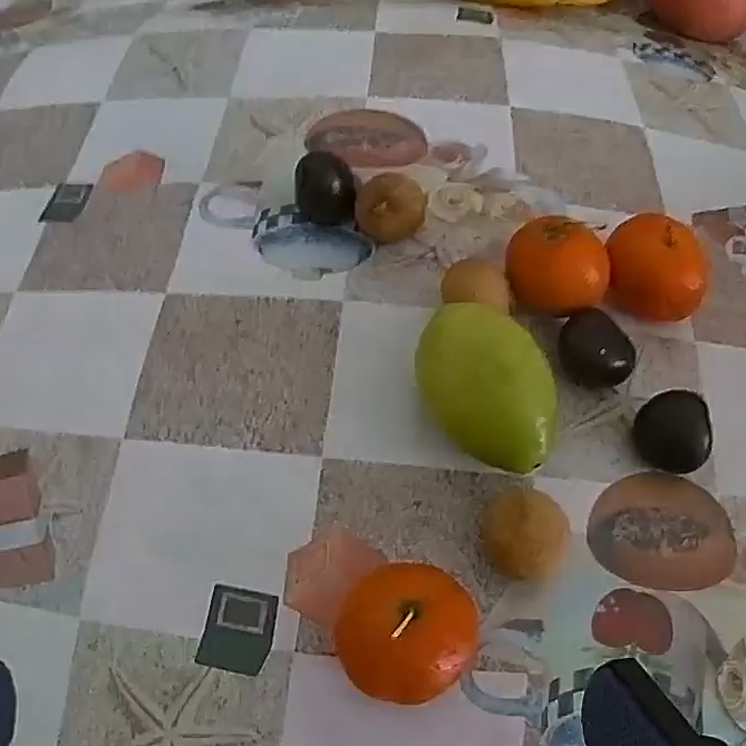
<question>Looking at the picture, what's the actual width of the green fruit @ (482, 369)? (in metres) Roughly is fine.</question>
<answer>0.04 m</answer>
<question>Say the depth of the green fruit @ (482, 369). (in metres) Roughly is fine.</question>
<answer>0.18 m</answer>
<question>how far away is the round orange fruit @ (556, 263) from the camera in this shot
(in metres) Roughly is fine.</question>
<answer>0.20 m</answer>
